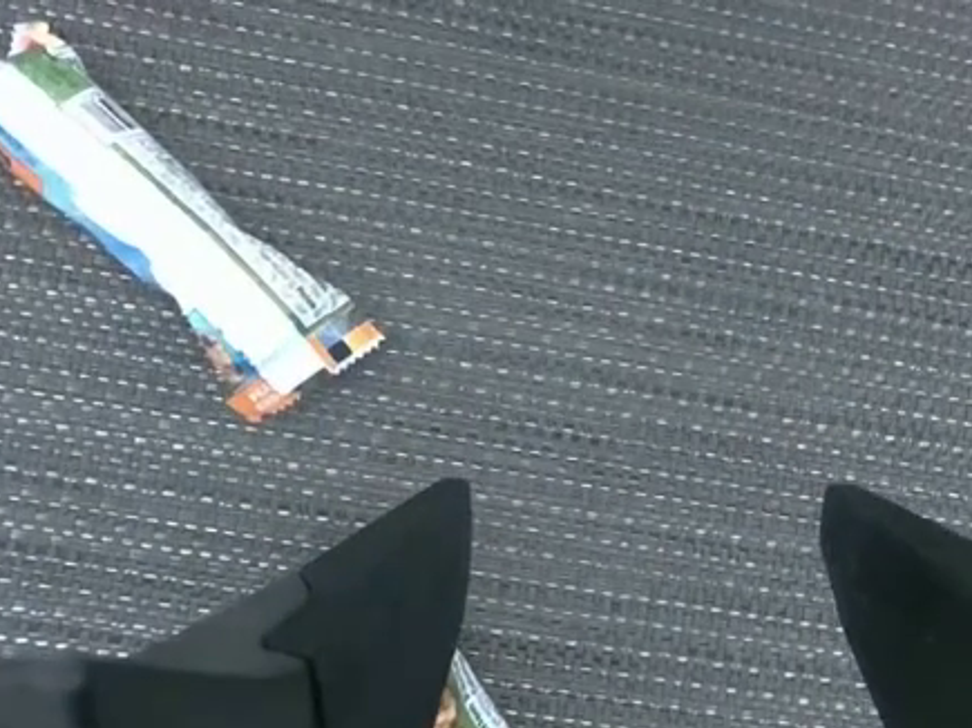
To line the gripper up with the silver-blue bar at (170, 213), it needs to move 0.11 metres left.
In tool coordinates, the vertical delta from the gripper's pointing axis to the silver-blue bar at (170, 213) is 0.04 metres up.
Ignoring sideways offset, the silver-blue bar at (170, 213) is ahead of the fingertips along the tool axis by 0.09 metres.
